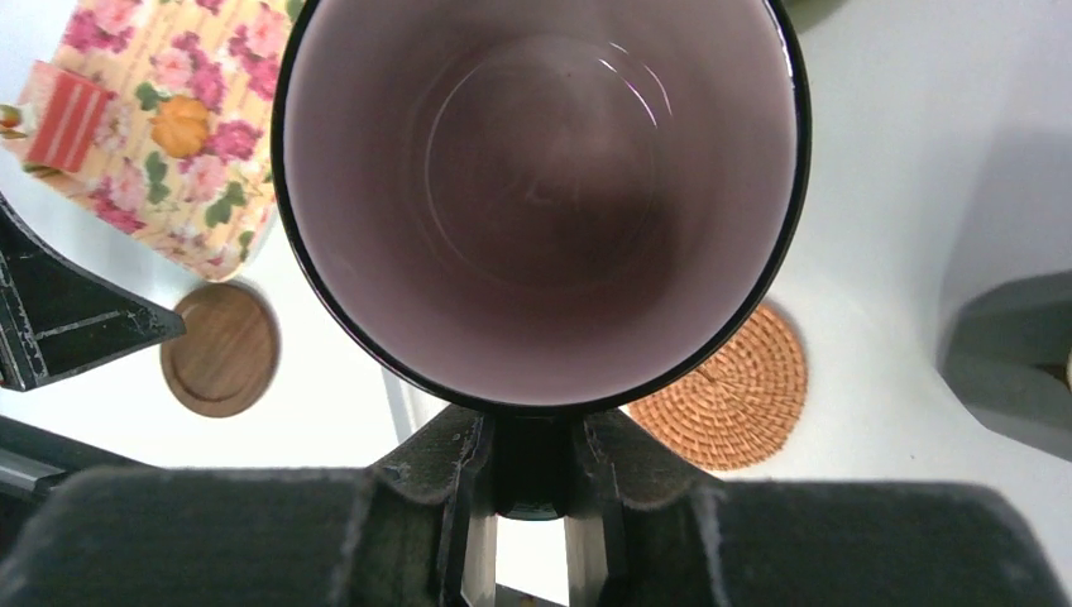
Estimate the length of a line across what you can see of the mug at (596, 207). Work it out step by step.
Actual span ≈ 8.5 cm
Opposite edges: (281, 207), (800, 207)
Span in the image = 800 - 281 = 519 px
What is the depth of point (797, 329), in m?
0.294
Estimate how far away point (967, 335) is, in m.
0.268
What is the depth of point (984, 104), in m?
0.281
